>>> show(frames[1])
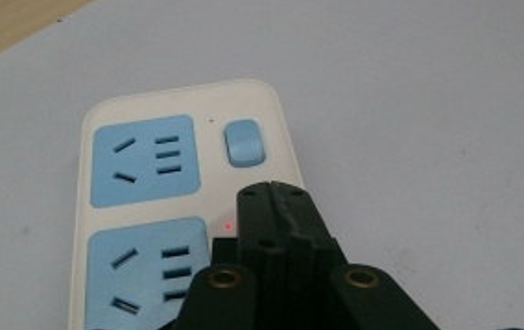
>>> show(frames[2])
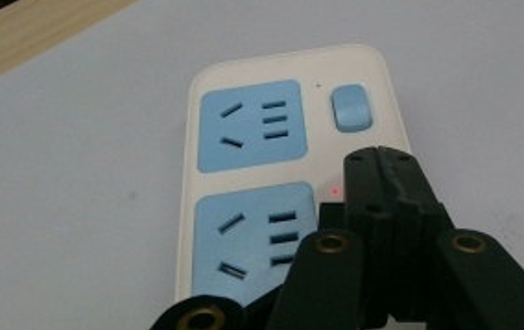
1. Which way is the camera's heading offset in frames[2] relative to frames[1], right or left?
left
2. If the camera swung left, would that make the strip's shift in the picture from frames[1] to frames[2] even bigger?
yes
